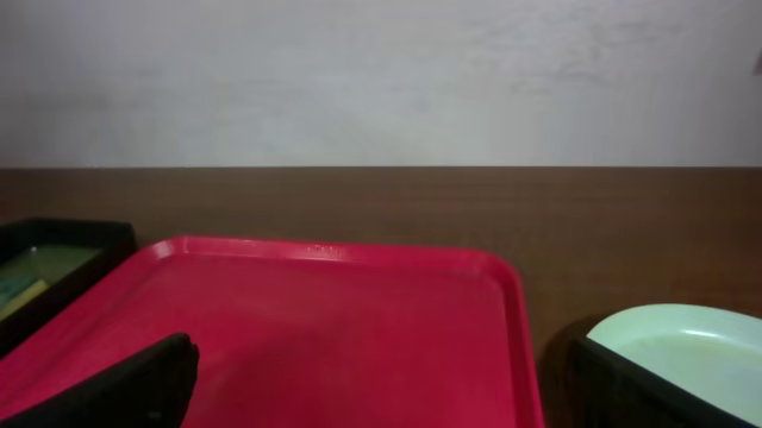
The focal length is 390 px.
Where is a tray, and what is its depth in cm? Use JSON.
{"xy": [311, 314], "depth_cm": 35.1}
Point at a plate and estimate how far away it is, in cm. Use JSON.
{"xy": [691, 346], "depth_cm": 27.5}
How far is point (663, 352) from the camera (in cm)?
27.4
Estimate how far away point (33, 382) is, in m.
0.31
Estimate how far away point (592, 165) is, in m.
0.58
